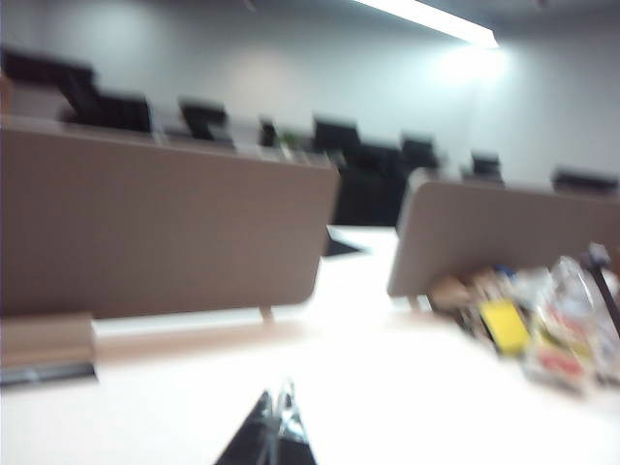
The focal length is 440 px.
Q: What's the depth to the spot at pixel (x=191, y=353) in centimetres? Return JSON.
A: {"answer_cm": 72.8}
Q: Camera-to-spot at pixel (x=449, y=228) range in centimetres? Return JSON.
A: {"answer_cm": 103.8}
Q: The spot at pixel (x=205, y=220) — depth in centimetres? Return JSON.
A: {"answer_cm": 75.6}
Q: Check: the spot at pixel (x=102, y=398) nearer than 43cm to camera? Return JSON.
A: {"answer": false}
